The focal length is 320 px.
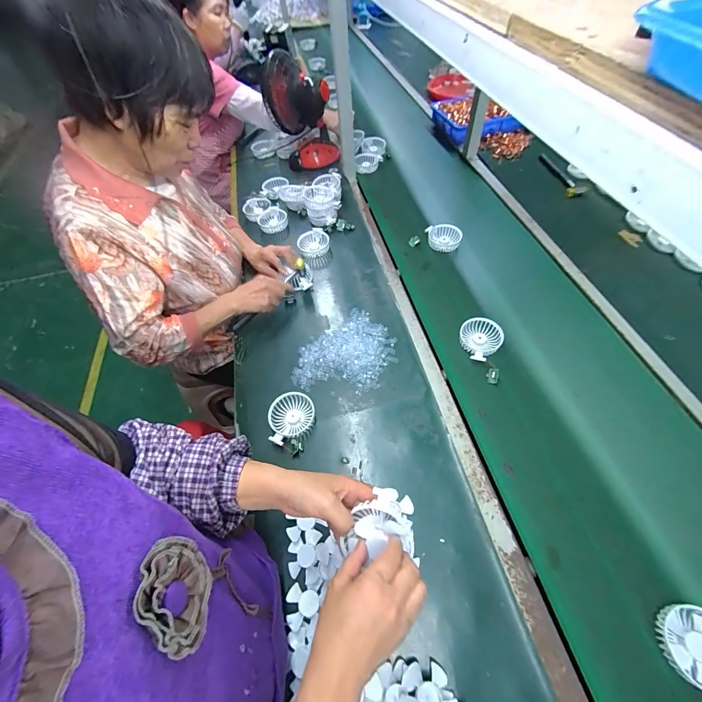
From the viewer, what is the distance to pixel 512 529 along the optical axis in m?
0.53

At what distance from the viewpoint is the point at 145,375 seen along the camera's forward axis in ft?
3.44

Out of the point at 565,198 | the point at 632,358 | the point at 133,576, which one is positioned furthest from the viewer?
the point at 565,198

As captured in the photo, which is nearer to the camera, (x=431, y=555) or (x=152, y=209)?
(x=431, y=555)

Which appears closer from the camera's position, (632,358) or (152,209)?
(152,209)

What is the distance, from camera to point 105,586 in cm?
20.3

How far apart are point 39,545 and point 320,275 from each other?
809mm

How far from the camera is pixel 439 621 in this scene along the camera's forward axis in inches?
18.68

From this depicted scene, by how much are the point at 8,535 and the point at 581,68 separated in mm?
478

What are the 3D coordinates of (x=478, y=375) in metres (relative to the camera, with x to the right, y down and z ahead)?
(0.273, 0.053, 0.683)

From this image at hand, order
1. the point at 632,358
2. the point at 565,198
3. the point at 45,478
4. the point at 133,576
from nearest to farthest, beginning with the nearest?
the point at 45,478 < the point at 133,576 < the point at 632,358 < the point at 565,198

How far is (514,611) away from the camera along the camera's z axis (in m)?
0.46

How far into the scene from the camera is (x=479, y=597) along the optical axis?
0.48 m

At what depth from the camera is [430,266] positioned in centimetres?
90.9

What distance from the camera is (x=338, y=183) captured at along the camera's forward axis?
3.467ft

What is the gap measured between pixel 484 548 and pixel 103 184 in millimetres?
889

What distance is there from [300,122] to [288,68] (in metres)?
0.15

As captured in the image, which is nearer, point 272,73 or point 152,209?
point 152,209

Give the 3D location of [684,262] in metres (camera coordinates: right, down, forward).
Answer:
(0.878, -0.234, 0.842)

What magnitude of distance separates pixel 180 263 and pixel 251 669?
669mm

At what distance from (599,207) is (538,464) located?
0.87 meters

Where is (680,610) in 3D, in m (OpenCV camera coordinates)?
(0.461, 0.362, 0.447)

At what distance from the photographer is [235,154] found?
1365 millimetres
